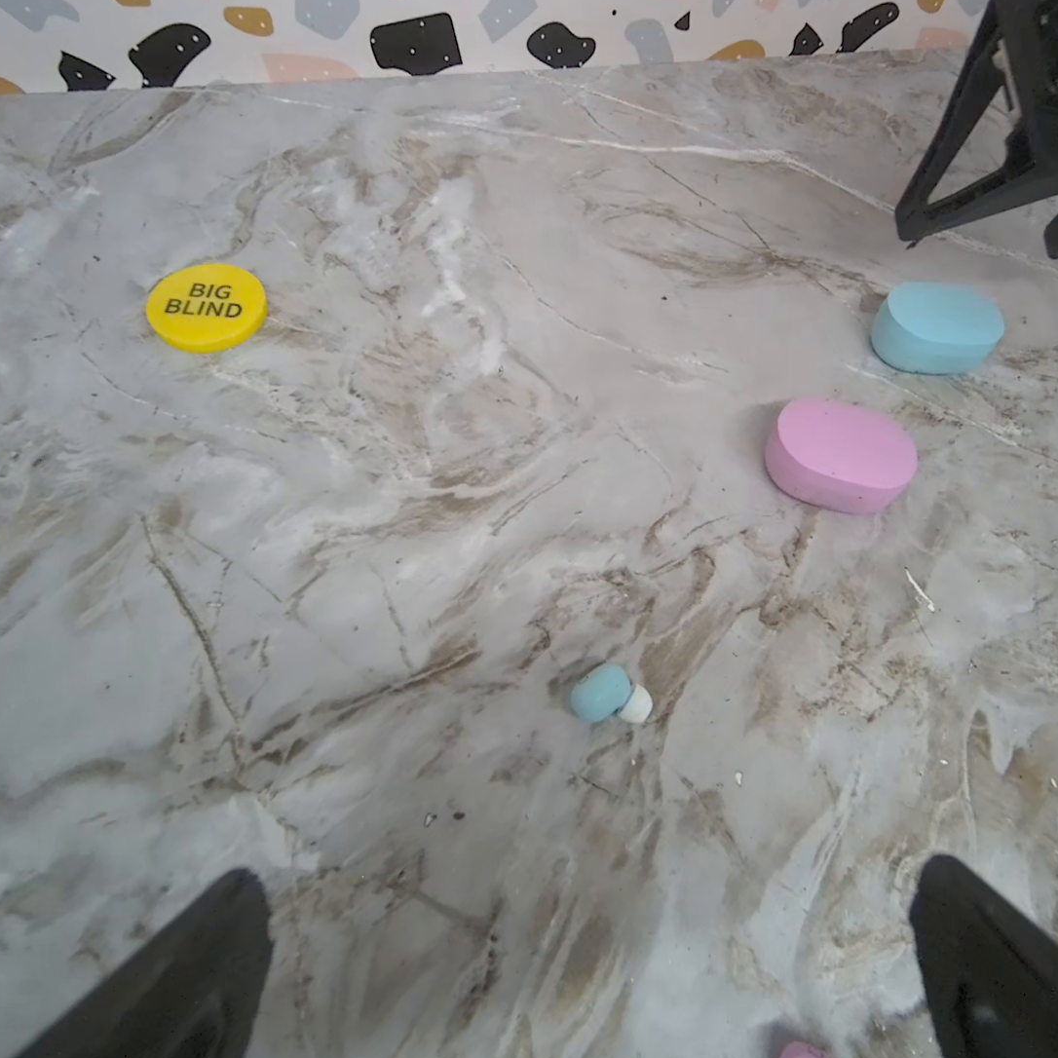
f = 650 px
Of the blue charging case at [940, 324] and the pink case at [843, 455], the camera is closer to the pink case.
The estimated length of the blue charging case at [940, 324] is 2.5 inches.
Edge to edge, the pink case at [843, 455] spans 2.4 inches.
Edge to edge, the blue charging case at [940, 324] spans 1.7 inches.
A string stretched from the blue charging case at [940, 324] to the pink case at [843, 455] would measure 4.1 inches.
